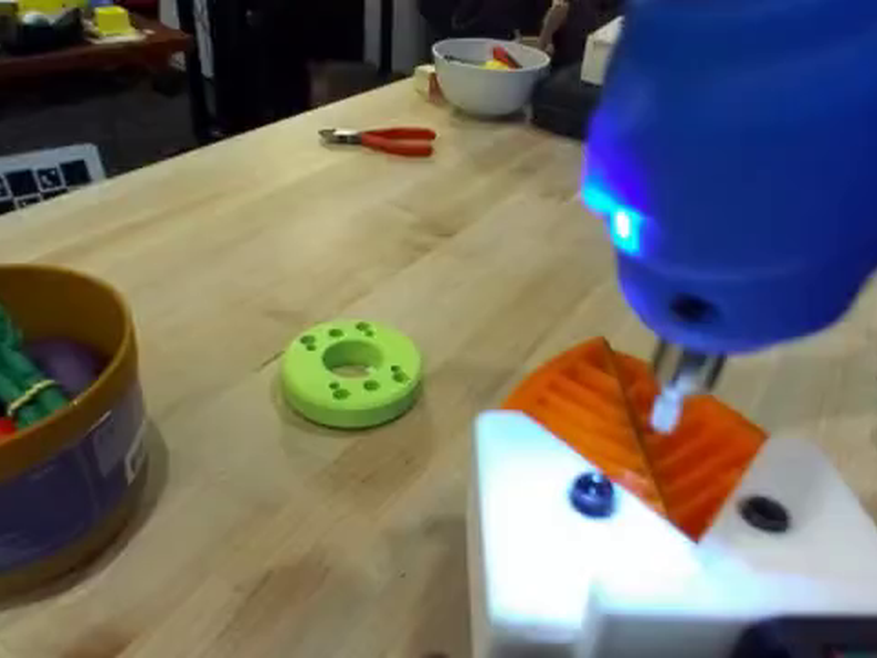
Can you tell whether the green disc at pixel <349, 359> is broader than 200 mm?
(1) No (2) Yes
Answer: (1) No
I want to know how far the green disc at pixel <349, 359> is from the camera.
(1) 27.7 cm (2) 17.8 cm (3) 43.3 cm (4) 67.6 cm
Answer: (3) 43.3 cm
